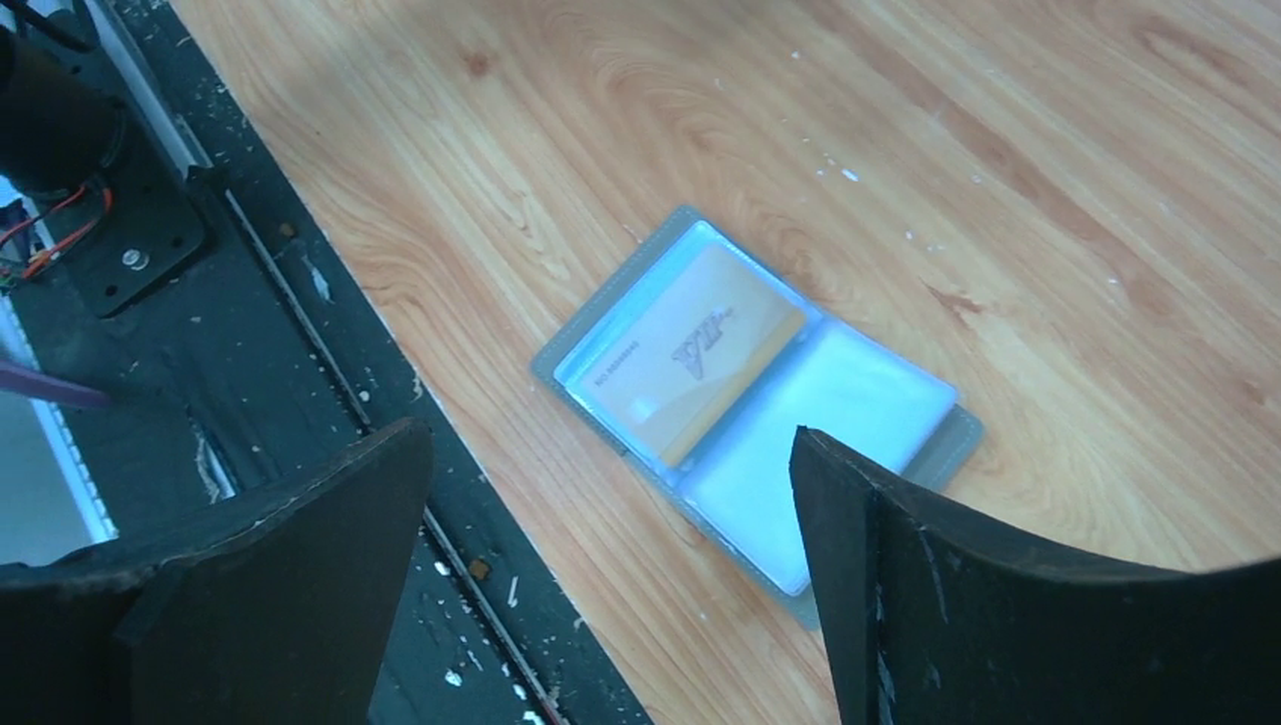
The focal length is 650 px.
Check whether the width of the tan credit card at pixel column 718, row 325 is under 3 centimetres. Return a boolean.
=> false
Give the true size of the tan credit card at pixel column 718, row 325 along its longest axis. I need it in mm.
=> 86 millimetres
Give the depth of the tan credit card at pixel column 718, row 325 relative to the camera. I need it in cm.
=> 27.3 centimetres
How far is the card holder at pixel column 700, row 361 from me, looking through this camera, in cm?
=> 27.0 centimetres
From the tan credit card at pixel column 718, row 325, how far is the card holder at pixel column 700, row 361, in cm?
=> 1.7 centimetres
